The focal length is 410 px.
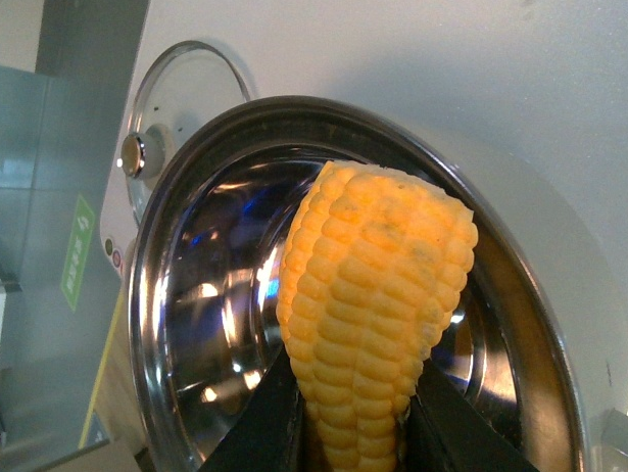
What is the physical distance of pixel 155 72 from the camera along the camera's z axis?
45.3 centimetres

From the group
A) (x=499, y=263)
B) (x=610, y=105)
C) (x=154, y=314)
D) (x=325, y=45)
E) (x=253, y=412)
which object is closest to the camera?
(x=253, y=412)

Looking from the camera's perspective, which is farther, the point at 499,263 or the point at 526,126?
the point at 526,126

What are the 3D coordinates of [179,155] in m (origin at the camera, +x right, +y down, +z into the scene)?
(-0.069, -0.041, 0.208)

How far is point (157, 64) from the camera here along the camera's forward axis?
448 mm

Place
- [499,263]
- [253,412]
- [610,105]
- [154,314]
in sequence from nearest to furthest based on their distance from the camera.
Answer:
[253,412]
[499,263]
[610,105]
[154,314]

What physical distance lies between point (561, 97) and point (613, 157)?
41 millimetres

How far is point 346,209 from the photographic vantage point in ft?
0.244

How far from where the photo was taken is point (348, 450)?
73mm

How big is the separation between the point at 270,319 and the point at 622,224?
0.703ft

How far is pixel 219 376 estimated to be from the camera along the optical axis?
27.5 centimetres

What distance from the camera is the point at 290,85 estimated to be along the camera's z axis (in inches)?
13.14

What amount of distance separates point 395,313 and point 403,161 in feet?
0.215

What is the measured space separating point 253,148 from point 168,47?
319 millimetres

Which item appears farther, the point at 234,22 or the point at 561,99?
the point at 234,22

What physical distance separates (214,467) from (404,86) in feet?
0.865

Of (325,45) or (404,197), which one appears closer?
(404,197)

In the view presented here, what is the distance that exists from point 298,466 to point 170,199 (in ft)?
0.601

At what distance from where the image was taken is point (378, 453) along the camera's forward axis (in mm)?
73

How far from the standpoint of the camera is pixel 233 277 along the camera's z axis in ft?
0.919

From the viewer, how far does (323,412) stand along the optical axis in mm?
72

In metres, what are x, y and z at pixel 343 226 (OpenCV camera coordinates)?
(0.005, -0.002, 0.074)

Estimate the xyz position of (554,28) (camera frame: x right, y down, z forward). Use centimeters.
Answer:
(12.8, -11.0, 21.6)
